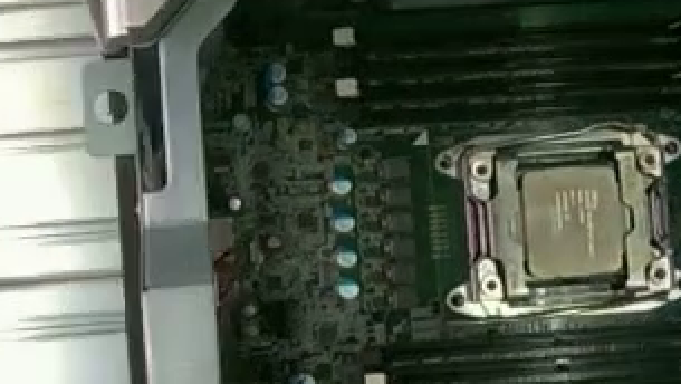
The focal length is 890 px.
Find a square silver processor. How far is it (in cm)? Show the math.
Location: (568, 231)
Endpoints: (468, 230), (666, 214)
Apparent size = sqrt((666 - 468)^2 + (230 - 214)^2) = 199 px
Real size ≈ 8.2 cm
Distance = focal length * real size / apparent size = 890 * 8.2 / 199 = 36.7 cm
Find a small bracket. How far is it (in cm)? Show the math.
Location: (108, 79)
Endpoints: (107, 59), (112, 154)
Apparent size = sqrt((112 - 107)^2 + (154 - 59)^2) = 95 px
Real size ≈ 2.4 cm
Distance = focal length * real size / apparent size = 890 * 2.4 / 95 = 22.5 cm
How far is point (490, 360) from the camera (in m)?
0.357
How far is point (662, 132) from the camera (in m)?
0.362
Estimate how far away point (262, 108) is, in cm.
36.1
